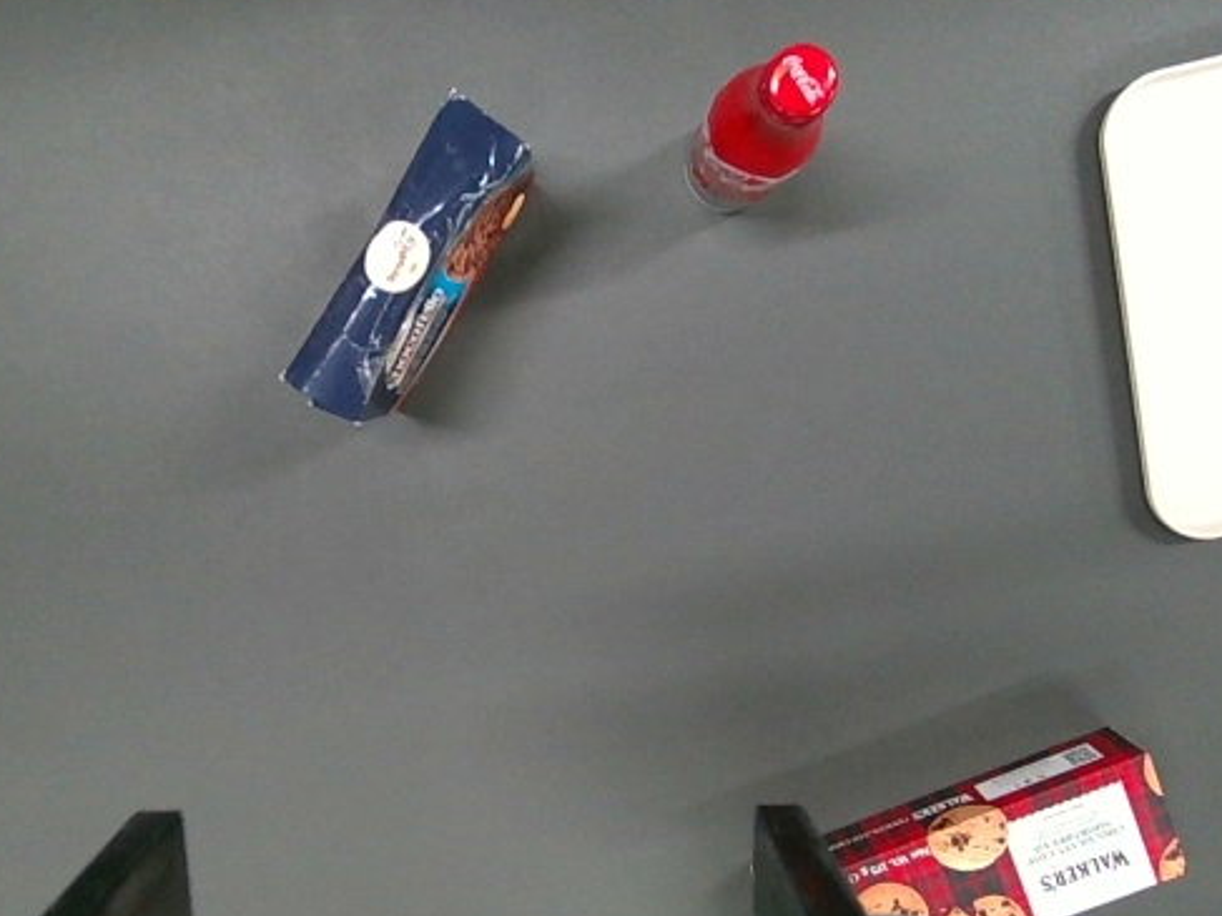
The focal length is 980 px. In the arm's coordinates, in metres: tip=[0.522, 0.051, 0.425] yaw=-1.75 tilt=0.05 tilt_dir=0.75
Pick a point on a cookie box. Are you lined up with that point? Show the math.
Cookie box: pixel (410, 259)
Spot straight below the gripper: (538, 491)
Error right in the image ≈ -0.056 m
Error up in the image ≈ 0.123 m
Image right, in the arm's axes = (cos(yaw), sin(yaw)) = (cos(-1.75), sin(-1.75)) = (-0.178, -0.984)
Image up, in the arm's axes = (-sin(yaw), cos(yaw)) = (0.984, -0.178)
Move = error right × image right + error up × image up = -0.056 × (-0.178, -0.984) + 0.123 × (0.984, -0.178) = (0.131, 0.033) m
New position = tip + move = (0.522, 0.051) + (0.131, 0.033) = (0.653, 0.084) m
Distance to move = √(0.131² + 0.033²) = 0.135 m
Lined up (within 0.02 m)? 0.135 ≥ 0.02, so no
